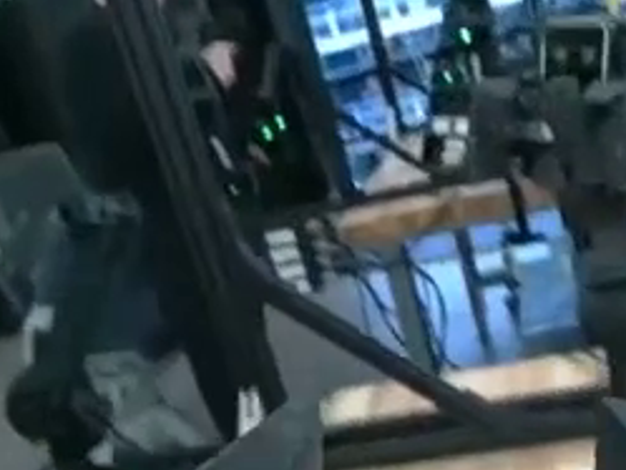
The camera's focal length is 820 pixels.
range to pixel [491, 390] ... 0.90 m.
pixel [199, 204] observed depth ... 0.79 m.
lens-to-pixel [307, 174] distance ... 2.31 m.
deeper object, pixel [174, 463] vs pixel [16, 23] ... Pixel [16, 23].
